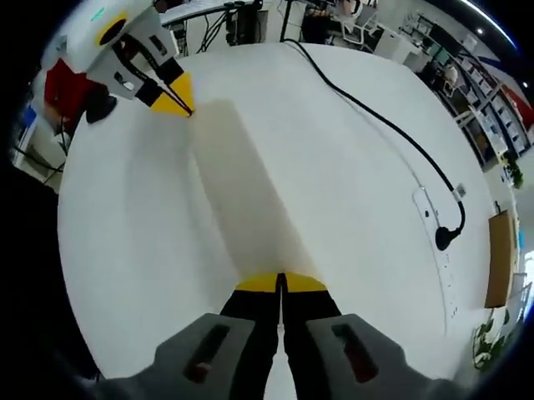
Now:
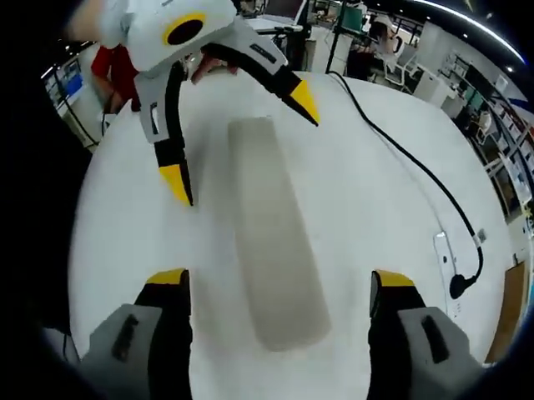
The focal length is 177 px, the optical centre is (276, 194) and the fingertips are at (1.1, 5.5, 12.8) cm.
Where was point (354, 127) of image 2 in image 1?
[317, 93]
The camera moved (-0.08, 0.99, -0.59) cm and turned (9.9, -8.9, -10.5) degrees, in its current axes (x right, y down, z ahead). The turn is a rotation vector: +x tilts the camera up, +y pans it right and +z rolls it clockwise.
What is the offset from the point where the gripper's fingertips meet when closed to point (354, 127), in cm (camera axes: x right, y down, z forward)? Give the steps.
Match in image 1: (317, 93)
Lens distortion: too large to triangulate
Depth ≈ 25.8 cm
Right of the camera ≈ 12.8 cm
Down from the camera ≈ -11.1 cm
Offset = (right, down, depth) - fingertips = (12.8, -11.1, 25.8) - (1.1, 5.5, 12.8) = (11.7, -16.6, 13.0) cm
Is that point where the fingertips would close? no
